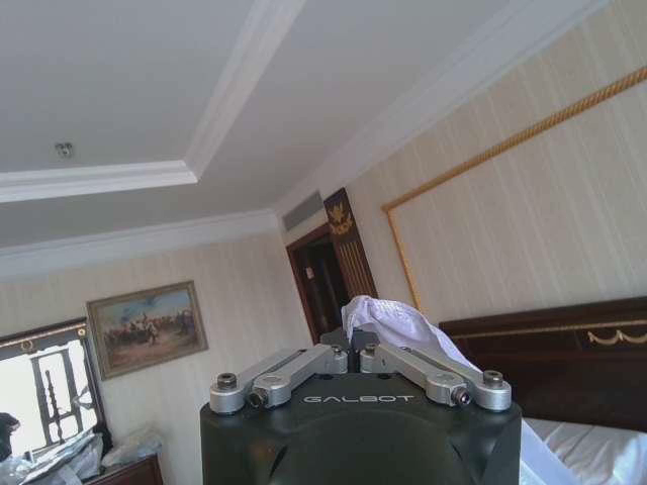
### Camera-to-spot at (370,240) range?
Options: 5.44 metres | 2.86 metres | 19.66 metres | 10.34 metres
2.86 metres

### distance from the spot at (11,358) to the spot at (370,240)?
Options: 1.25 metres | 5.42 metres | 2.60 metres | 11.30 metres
2.60 metres

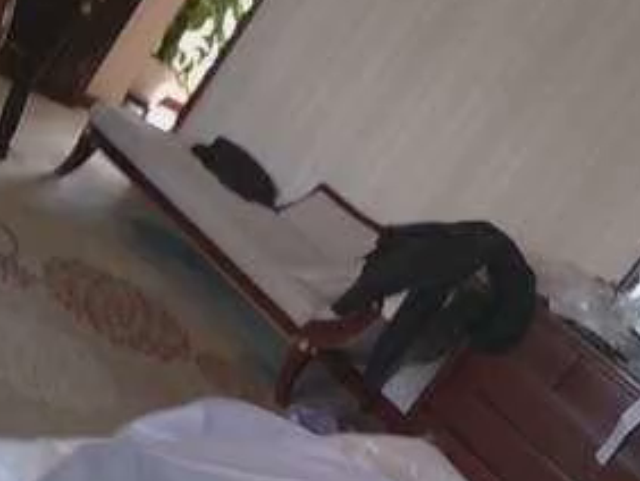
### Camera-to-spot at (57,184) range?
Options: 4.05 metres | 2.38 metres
4.05 metres

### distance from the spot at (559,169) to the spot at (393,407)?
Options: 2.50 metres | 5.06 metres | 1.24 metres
1.24 metres

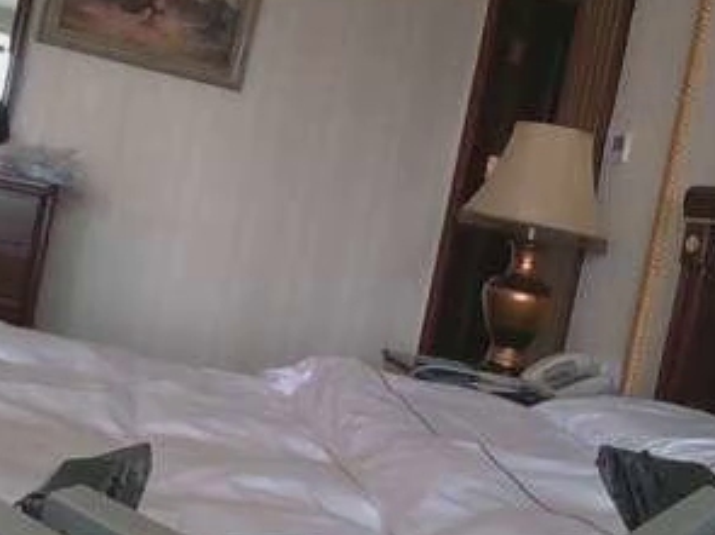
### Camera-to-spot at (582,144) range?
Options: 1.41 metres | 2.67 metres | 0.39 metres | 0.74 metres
2.67 metres

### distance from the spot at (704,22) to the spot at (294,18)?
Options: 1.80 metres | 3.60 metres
1.80 metres

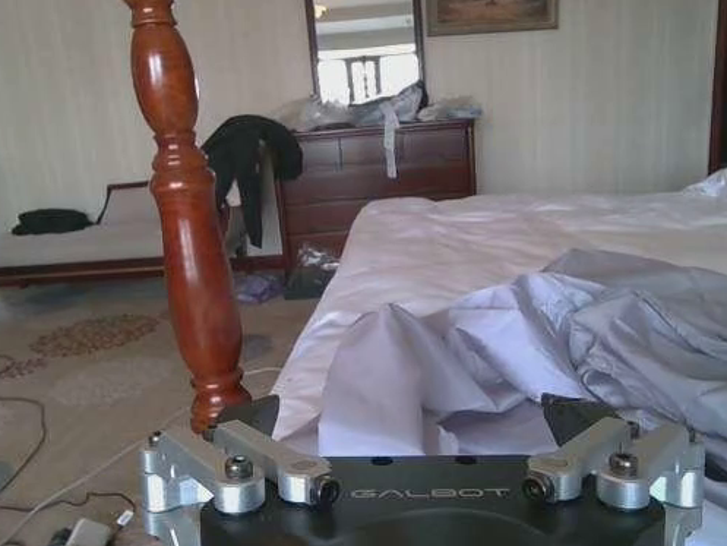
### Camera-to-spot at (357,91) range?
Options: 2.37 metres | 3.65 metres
3.65 metres

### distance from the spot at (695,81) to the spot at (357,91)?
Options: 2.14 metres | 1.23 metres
2.14 metres

